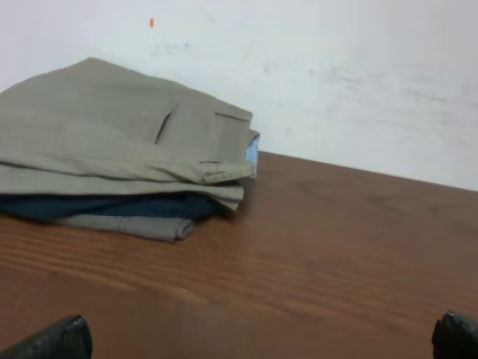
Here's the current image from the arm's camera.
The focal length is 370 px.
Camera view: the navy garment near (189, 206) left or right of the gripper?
left

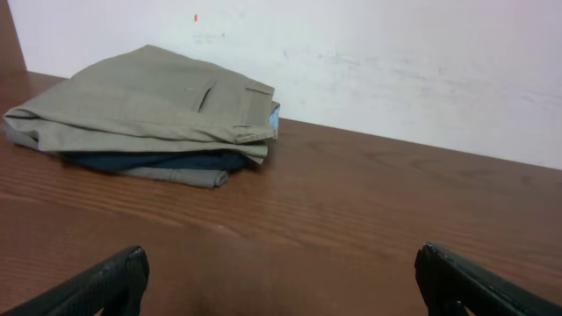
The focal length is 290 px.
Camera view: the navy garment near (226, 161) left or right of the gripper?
left

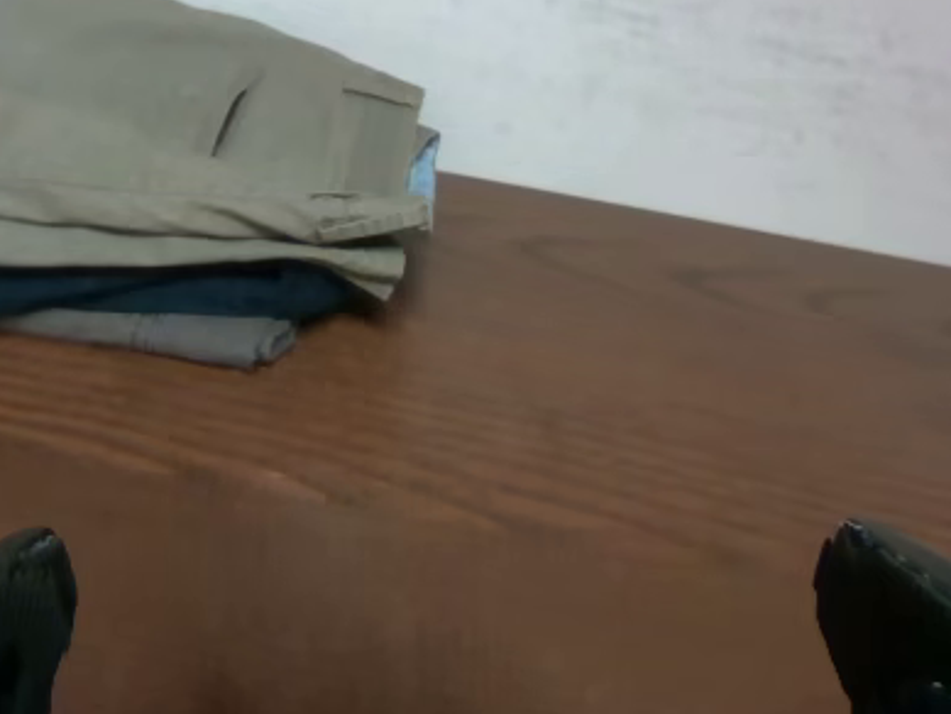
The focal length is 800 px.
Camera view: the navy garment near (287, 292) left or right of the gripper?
left

